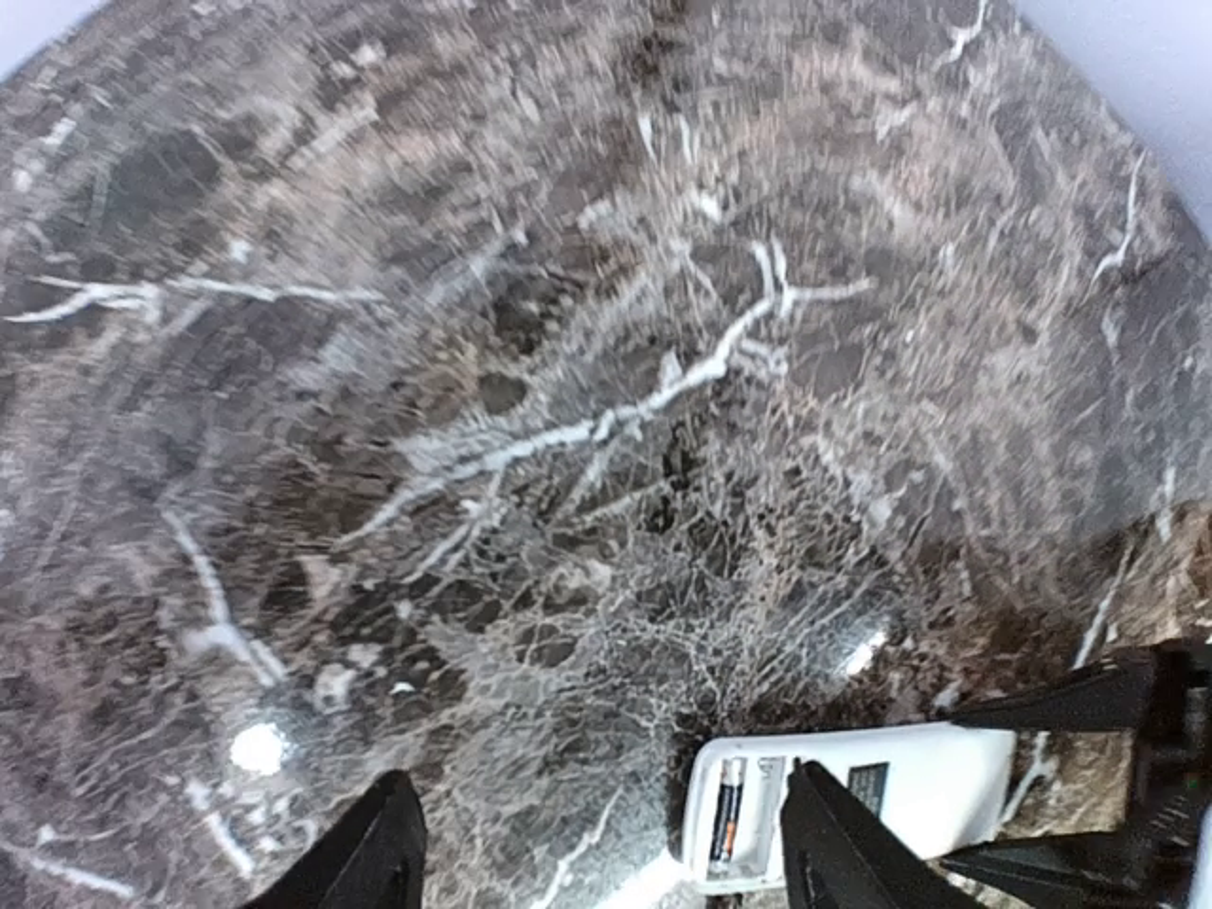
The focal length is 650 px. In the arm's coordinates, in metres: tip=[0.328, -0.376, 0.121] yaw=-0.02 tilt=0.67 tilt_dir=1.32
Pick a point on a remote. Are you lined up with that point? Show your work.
Remote: pixel (909, 786)
Spot straight below the gripper: (543, 704)
Offset right in the picture ≈ 0.124 m
Offset up in the picture ≈ -0.040 m
Picture right, in the arm's axes = (cos(yaw), sin(yaw)) = (cos(-0.02), sin(-0.02)) = (1.000, -0.020)
Picture up, in the arm's axes = (-sin(yaw), cos(yaw)) = (0.020, 1.000)
Move = offset right · picture right + offset up · picture up = 0.124 · (1.000, -0.020) + (-0.040) · (0.020, 1.000) = (0.123, -0.042) m
Goal = tip + move = (0.328, -0.376) + (0.123, -0.042) = (0.451, -0.418) m
Length of the move = √(0.123² + (-0.042)²) = 0.130 m
Lined up (within 0.02 m)? 0.130 ≥ 0.02, so no
